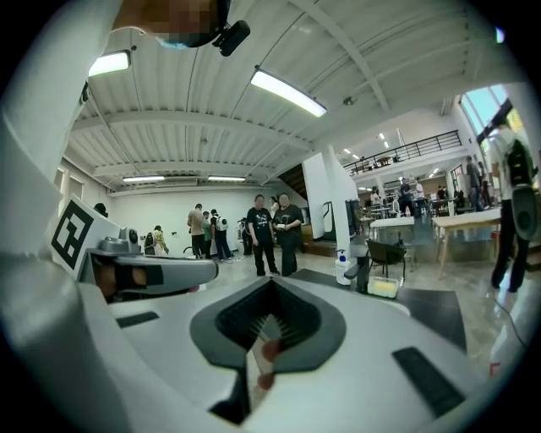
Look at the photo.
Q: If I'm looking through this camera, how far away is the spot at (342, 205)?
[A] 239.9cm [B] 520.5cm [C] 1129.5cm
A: [A]
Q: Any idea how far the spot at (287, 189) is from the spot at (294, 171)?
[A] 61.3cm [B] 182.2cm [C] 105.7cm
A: [C]
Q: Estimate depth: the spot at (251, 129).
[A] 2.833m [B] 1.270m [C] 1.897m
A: [C]
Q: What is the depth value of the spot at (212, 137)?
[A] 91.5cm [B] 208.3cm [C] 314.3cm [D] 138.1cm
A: [B]
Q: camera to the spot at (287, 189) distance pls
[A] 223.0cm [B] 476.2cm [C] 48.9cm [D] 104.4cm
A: [B]
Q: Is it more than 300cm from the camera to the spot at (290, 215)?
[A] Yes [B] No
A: [B]
